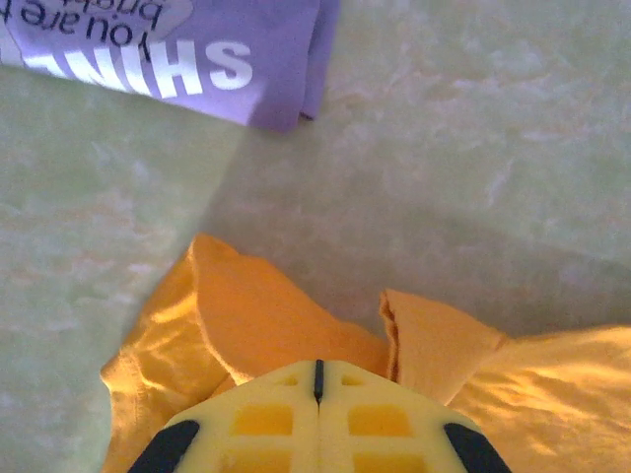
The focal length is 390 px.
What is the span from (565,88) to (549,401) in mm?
256

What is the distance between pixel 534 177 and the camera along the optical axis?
0.303 meters

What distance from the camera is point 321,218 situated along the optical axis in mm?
290

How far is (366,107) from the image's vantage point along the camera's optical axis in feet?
0.934

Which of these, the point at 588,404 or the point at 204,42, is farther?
the point at 588,404

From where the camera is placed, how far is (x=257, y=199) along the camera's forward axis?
0.932ft

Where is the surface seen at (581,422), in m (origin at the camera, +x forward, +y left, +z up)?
(0.329, -0.228, -0.160)

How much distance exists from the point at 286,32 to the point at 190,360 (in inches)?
9.32

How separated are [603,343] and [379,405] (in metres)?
0.338

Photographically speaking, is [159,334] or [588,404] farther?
[588,404]

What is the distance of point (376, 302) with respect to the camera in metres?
0.301

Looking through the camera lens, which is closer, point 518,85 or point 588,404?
point 518,85

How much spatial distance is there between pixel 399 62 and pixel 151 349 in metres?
0.276

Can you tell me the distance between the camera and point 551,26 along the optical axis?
0.292 metres

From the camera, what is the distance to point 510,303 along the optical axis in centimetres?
31.2

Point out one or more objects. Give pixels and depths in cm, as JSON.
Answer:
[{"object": "lavender t-shirt", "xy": [197, 49], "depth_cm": 23.4}]

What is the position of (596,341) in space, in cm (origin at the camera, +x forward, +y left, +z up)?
(31.5, -23.1, -8.6)

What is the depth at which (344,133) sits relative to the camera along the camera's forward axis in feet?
0.936
